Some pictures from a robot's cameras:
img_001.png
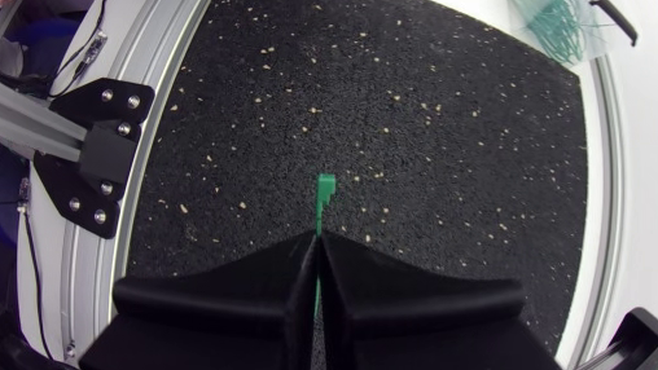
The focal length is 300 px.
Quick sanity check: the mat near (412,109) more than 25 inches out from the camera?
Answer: no
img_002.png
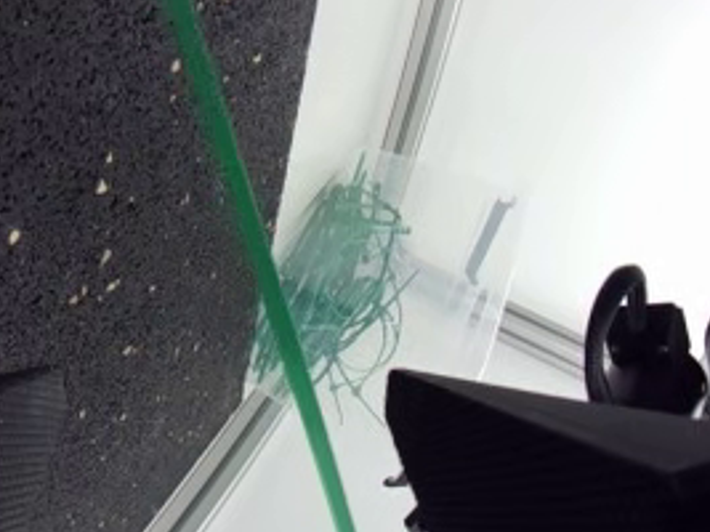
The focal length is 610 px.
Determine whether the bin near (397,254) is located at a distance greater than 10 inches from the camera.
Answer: yes
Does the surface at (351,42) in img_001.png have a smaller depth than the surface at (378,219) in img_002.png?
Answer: yes
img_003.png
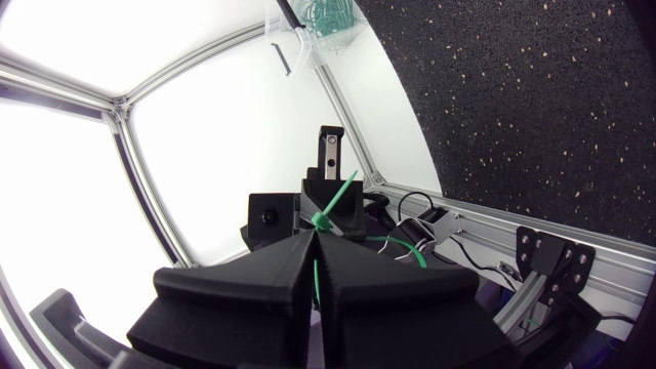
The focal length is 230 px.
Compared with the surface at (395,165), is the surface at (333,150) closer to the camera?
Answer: yes
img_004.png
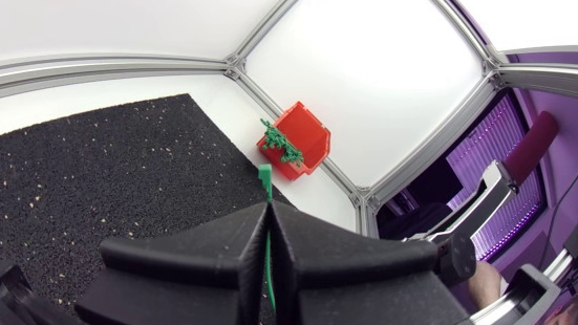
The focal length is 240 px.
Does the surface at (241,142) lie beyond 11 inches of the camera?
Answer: yes
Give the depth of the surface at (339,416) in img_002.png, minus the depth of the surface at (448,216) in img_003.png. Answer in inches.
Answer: 4.3 inches
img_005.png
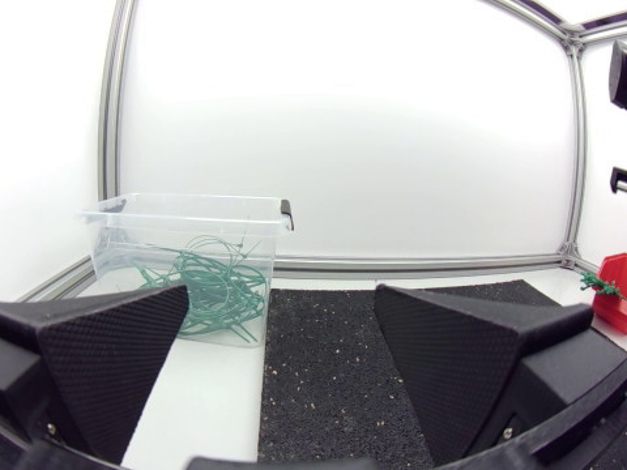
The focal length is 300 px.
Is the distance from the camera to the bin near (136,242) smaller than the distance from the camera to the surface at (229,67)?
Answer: yes
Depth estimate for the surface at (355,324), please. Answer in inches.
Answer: roughly 16.7 inches
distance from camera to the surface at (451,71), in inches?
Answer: roughly 22.5 inches
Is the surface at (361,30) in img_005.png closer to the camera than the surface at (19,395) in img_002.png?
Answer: no
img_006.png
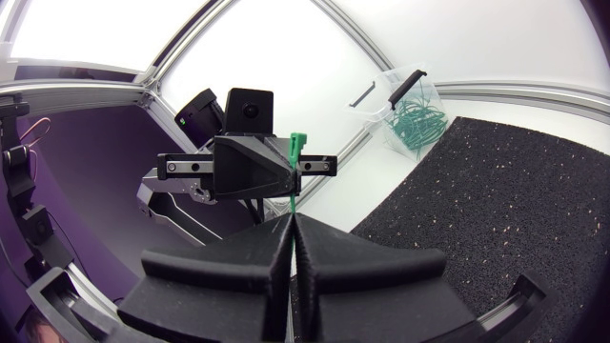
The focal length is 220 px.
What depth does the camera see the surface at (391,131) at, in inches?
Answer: roughly 16.9 inches
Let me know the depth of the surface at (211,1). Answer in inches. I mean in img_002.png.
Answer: roughly 7.7 inches
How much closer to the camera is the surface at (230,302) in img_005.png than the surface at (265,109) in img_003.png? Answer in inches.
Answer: 16.7 inches
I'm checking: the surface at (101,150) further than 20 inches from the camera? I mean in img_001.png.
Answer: no
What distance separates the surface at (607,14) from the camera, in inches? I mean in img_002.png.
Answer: roughly 22.8 inches
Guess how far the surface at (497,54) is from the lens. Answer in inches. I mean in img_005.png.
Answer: roughly 22.3 inches
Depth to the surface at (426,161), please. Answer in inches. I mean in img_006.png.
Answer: roughly 16.6 inches
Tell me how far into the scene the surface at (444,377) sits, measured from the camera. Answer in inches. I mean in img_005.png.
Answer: roughly 2.6 inches
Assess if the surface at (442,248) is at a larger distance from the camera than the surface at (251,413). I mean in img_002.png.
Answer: no
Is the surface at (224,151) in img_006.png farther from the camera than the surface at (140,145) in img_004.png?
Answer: no
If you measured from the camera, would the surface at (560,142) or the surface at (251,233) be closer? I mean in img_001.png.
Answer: the surface at (251,233)
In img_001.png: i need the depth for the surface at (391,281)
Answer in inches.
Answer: roughly 2.1 inches
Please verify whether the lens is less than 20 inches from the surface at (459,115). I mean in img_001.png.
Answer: yes
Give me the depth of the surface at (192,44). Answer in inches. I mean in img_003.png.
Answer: roughly 23.9 inches
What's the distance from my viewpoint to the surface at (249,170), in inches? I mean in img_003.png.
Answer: roughly 30.2 inches
